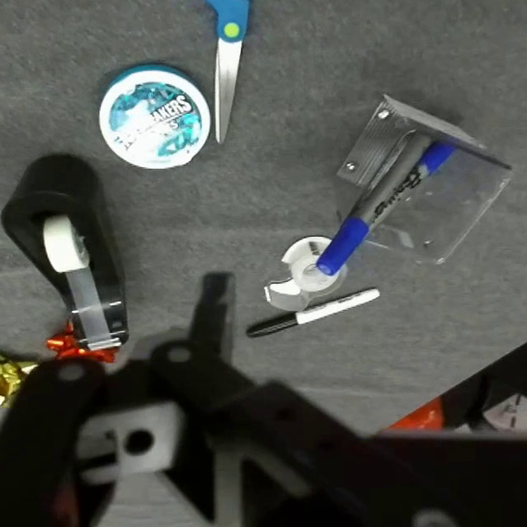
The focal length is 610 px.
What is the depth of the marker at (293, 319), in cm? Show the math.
True size ≈ 14.1 cm
Edges: (246, 334), (379, 293)
Size in the image = √((379 - 246)² + (334 - 293)²) = 139 px
Distance from the camera = focal length · true size / size in the image = 610 · 14.1 / 139 = 61.9 cm
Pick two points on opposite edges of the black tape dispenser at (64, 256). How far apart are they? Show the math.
True size ≈ 15.8 cm
Edges: (40, 159), (87, 347)
Size in the image = √((87 - 40)² + (347 - 159)²) = 194 px
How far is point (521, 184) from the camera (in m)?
0.561
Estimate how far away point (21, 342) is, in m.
0.571
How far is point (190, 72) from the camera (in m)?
0.437
